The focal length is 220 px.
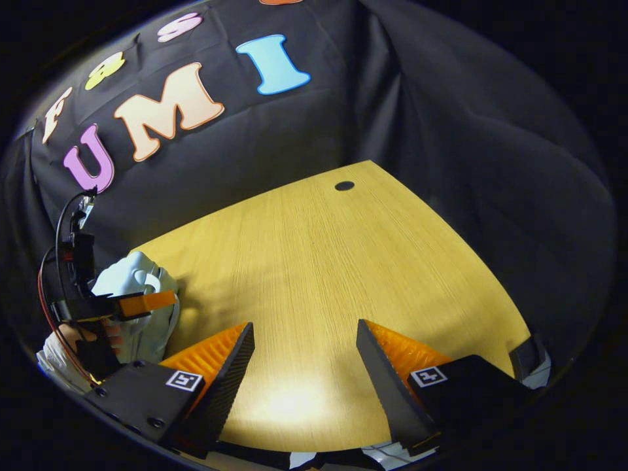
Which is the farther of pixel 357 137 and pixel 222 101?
pixel 357 137

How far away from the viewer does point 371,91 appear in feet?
1.67

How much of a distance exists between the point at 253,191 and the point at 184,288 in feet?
1.41

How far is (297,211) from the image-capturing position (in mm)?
536

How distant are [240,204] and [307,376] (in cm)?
61.7

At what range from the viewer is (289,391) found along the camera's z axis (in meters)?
0.21

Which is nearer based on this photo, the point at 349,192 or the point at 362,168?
the point at 349,192

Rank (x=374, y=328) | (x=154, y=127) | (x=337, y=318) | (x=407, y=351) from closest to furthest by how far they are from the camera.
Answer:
(x=407, y=351) < (x=374, y=328) < (x=337, y=318) < (x=154, y=127)

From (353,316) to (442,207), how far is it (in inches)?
28.03

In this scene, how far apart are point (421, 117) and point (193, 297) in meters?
0.94

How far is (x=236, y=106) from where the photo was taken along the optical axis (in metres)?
0.49

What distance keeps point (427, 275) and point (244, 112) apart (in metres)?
0.67

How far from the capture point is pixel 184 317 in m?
0.36

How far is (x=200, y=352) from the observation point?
3.56 inches

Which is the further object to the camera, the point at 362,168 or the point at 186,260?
the point at 362,168

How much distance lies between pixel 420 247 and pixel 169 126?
79.0 centimetres

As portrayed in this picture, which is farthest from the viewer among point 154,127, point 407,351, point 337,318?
point 154,127

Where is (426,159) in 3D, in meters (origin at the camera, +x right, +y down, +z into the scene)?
(0.445, -0.338, 0.687)

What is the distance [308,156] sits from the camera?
2.103 feet

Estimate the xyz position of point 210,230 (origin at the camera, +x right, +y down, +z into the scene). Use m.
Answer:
(-0.326, -0.020, 0.607)

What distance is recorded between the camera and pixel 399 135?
2.072ft

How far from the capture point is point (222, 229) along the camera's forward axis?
58.7 cm

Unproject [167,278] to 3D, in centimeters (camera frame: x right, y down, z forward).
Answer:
(-34.1, 11.2, 39.3)
